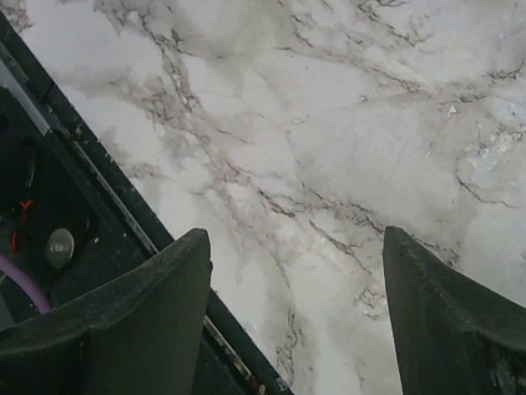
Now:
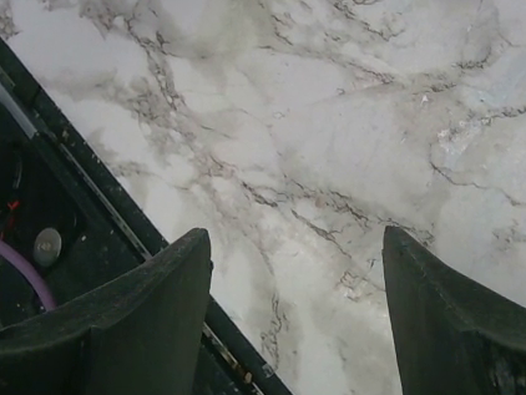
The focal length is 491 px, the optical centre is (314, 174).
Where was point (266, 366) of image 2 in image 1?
[279, 380]
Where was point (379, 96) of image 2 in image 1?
[403, 105]
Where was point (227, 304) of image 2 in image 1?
[241, 315]
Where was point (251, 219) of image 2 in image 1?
[267, 229]
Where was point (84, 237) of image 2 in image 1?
[96, 239]
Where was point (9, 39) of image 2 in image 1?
[22, 31]
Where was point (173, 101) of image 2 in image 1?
[188, 102]
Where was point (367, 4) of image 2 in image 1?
[392, 6]
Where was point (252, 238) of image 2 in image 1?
[268, 248]
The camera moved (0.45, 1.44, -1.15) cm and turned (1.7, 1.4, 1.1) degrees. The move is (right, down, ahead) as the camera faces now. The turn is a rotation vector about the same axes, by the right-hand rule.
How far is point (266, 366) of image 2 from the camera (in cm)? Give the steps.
Same point in image 1: (279, 380)
Lens distortion: small
Corrected for the turn = (279, 380) rotated by (-1.7, -1.4, -1.1) degrees = (271, 399)
Parallax in y = 399 - 366 = 33 px
Pixels from centre = 399 - 174 = 225 px
Depth = (focal length * move down - pixels from centre * move ahead) / parallax = (491 * 1.44 - 225 * (-1.15)) / 33 = (707.04 - (-258.75)) / 33 = 965.79 / 33 = 29.3 cm
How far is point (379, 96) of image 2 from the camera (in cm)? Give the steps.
Same point in image 1: (403, 105)
Lens distortion: small
Corrected for the turn = (403, 105) rotated by (-1.7, -1.4, -1.1) degrees = (389, 118)
Parallax in y = 118 - 96 = 22 px
Pixels from centre = 118 - 174 = -56 px
Depth = (focal length * move down - pixels from centre * move ahead) / parallax = (491 * 1.44 - (-56) * (-1.15)) / 22 = (707.04 - 64.4) / 22 = 642.64 / 22 = 29.2 cm
